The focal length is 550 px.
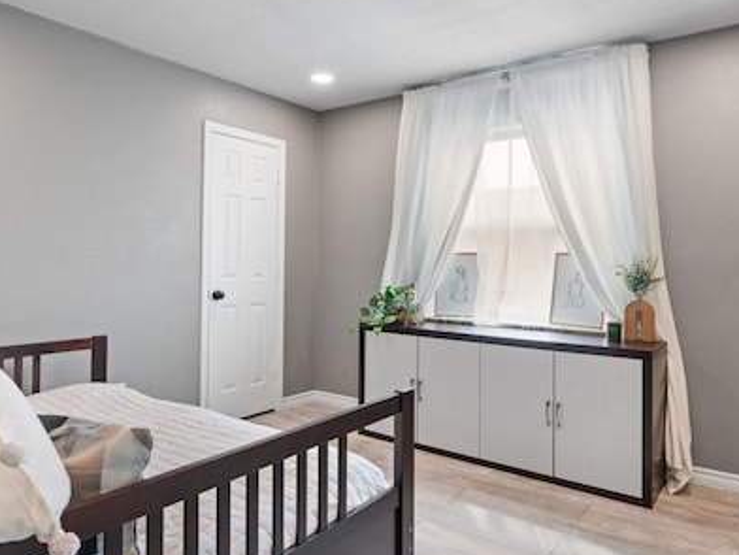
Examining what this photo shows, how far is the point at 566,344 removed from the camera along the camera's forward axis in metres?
2.93

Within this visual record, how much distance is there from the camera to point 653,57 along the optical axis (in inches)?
119

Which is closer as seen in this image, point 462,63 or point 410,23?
point 410,23

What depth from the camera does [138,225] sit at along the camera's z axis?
11.1ft

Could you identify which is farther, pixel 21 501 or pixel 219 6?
pixel 219 6

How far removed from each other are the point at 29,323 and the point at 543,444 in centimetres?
282

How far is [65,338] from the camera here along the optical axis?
10.0 ft

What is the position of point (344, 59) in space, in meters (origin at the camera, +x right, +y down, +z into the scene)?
(-0.16, -1.38, 3.38)

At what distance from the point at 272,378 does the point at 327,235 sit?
125 cm

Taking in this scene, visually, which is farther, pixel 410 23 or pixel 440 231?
pixel 440 231

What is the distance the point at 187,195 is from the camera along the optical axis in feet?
12.0

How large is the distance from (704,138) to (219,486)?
2.96 meters

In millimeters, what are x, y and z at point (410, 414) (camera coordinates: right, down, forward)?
(135, 442, 1793)

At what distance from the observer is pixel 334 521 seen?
5.14ft

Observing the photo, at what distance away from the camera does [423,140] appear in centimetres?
387

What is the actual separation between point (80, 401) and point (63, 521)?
170cm

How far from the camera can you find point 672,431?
288 centimetres

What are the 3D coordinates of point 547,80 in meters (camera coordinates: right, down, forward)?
(1.11, -1.23, 3.30)

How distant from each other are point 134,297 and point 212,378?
819mm

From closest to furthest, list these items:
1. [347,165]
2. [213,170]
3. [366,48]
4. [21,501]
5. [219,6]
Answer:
[21,501] → [219,6] → [366,48] → [213,170] → [347,165]

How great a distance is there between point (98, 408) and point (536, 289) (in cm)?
255

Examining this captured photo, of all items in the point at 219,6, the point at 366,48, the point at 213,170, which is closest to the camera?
the point at 219,6

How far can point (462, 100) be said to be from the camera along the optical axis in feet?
12.1
